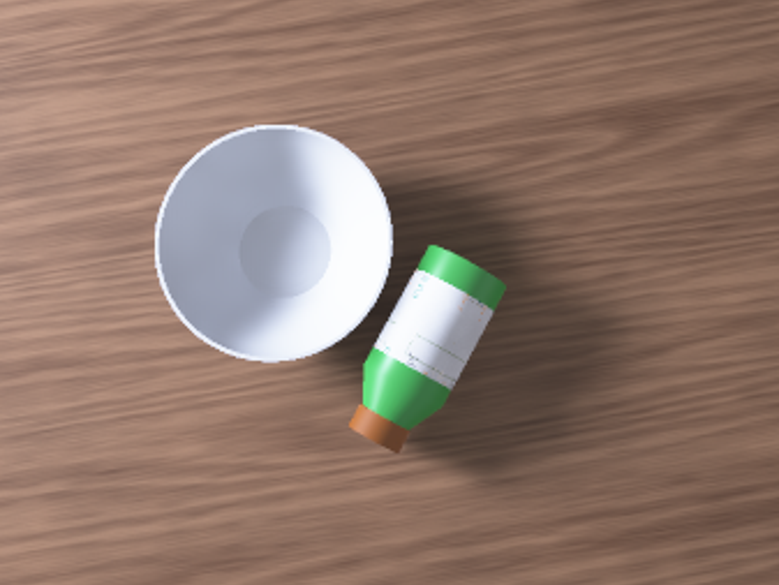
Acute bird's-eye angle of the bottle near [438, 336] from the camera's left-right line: 61 degrees
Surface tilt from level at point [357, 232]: 46 degrees
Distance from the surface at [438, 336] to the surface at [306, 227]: 4.2 in
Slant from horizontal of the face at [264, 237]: 0 degrees
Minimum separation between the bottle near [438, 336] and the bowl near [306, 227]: 0.5 in
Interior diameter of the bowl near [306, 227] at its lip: 4.7 in
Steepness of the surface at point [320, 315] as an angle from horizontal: 47 degrees
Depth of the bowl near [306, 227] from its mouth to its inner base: 1.6 in
